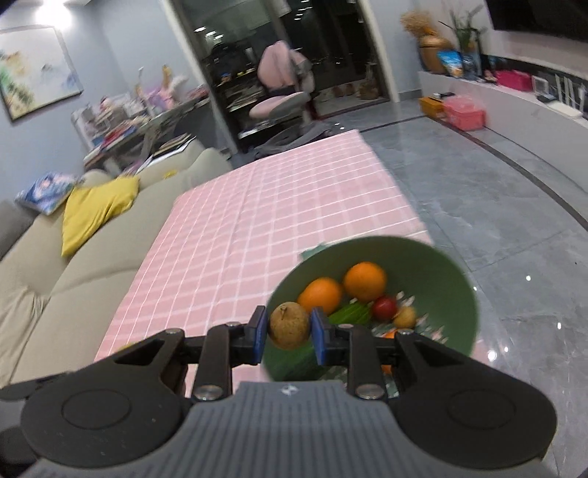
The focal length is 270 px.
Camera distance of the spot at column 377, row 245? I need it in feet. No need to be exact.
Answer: 1 foot
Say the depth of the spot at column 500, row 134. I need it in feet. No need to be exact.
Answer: 4 feet
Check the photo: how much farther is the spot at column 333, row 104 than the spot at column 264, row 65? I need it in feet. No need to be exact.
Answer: 4 feet
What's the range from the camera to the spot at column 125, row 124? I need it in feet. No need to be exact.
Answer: 4 feet
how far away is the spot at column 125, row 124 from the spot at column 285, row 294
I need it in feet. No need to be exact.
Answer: 5 feet
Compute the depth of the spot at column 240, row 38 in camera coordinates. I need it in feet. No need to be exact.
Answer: 7 feet
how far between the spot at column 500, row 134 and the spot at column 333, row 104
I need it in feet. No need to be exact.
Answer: 7 feet
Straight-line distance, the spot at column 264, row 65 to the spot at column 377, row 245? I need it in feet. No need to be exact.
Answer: 7 feet
